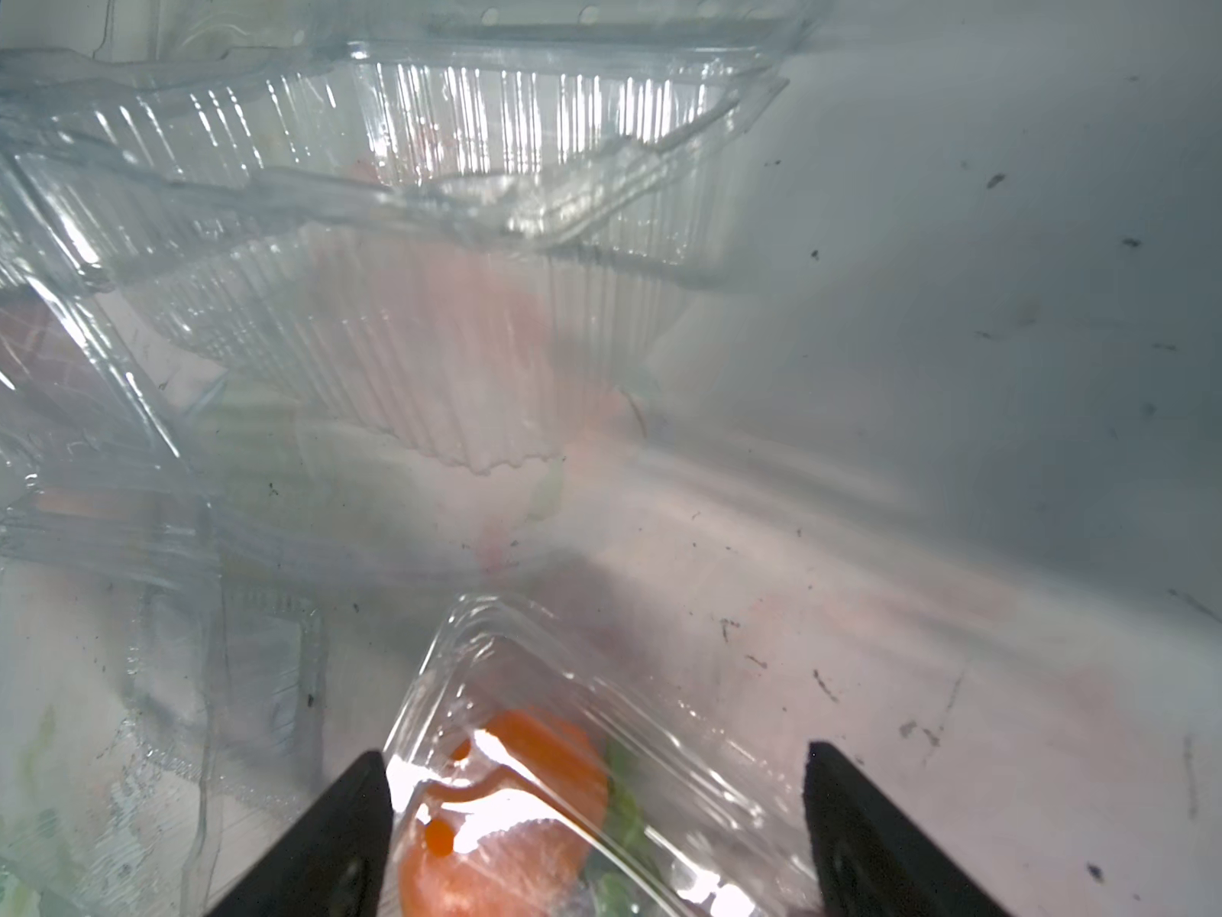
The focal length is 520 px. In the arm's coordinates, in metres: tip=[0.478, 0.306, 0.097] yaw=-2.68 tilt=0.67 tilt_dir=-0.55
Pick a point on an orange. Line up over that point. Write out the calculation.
Orange: at (508, 870)
Where the gripper would land: (681, 660)
Error right in the image ≈ -0.066 m
Error up in the image ≈ -0.078 m
Image right, in the arm's axes = (cos(yaw), sin(yaw)) = (cos(-2.68), sin(-2.68)) = (-0.895, -0.445)
Image up, in the arm's axes = (-sin(yaw), cos(yaw)) = (0.445, -0.895)
Move = error right × image right + error up × image up = -0.066 × (-0.895, -0.445) + (-0.078) × (0.445, -0.895) = (0.024, 0.099) m
Goal = tip + move = (0.478, 0.306) + (0.024, 0.099) = (0.502, 0.405) m
Length of the move = √(0.024² + 0.099²) = 0.102 m
Lined up already (within 0.02 m)? 0.102 ≥ 0.02, so no
